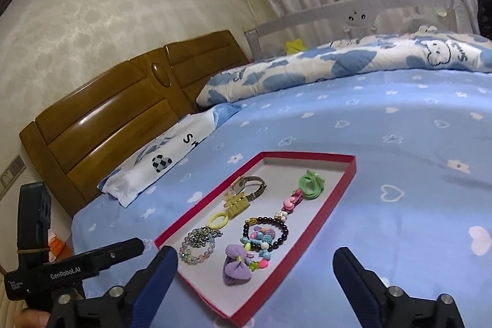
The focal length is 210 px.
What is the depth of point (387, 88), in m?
0.509
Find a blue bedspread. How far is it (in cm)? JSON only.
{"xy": [429, 210], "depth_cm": 18.2}
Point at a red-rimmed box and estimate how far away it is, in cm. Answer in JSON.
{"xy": [280, 173], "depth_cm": 38.2}
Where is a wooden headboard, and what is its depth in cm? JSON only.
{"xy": [88, 132], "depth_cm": 74.2}
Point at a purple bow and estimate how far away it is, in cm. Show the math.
Position in the image: (235, 267)
Endpoints: (223, 264), (248, 265)
Size in the image = sqrt((248 - 223)^2 + (265 - 264)^2) = 25 px
Real size ≈ 2.7 cm
Distance = focal length * real size / size in the image = 210 * 2.7 / 25 = 22.7 cm
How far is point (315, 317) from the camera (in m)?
0.156
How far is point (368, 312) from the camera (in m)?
0.065
